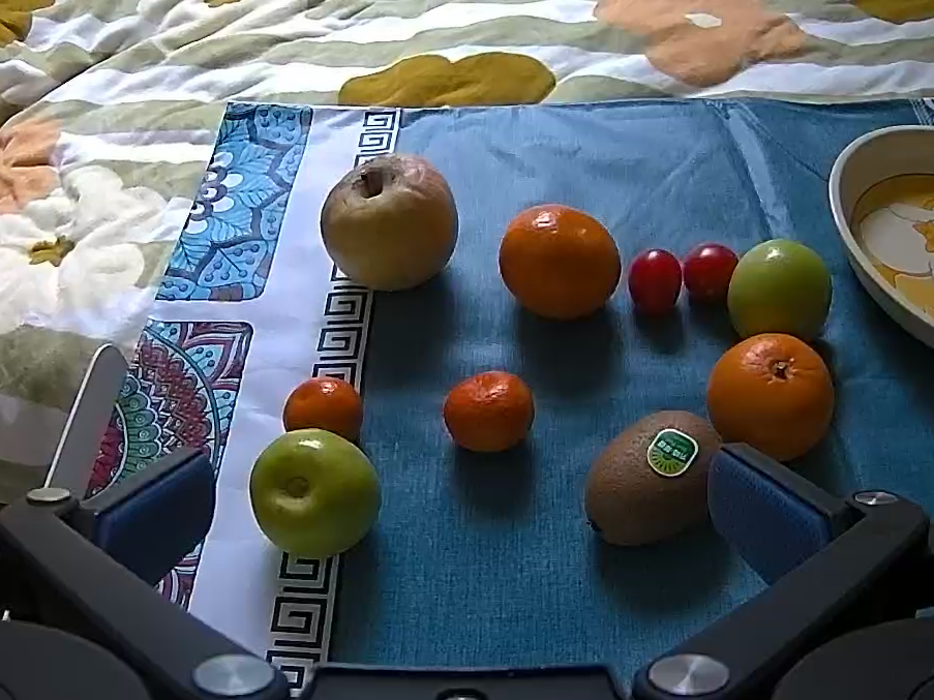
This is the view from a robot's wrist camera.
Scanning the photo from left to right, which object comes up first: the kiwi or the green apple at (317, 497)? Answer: the green apple
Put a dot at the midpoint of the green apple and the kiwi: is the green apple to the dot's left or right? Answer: left
